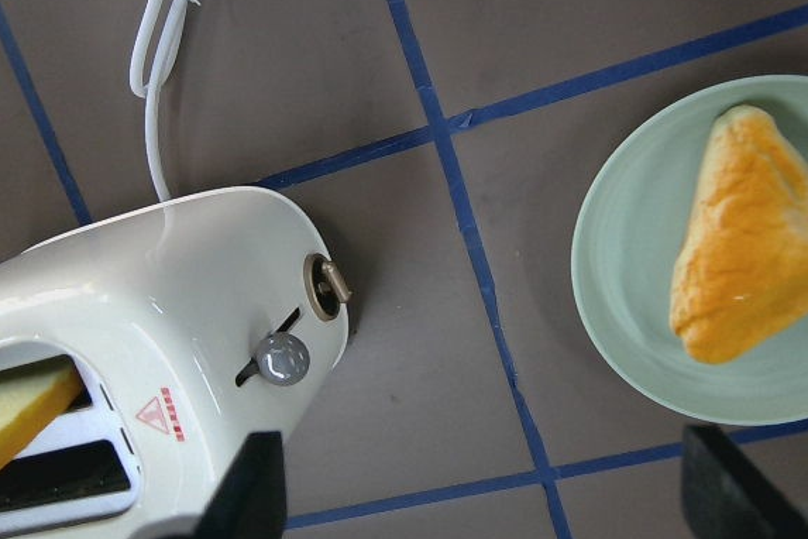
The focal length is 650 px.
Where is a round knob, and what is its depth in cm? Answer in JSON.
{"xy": [281, 356], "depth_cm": 28.2}
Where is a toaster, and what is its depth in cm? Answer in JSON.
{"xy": [196, 313], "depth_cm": 27.4}
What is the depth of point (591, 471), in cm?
42.9
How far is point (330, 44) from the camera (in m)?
0.381
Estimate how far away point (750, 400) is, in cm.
38.8
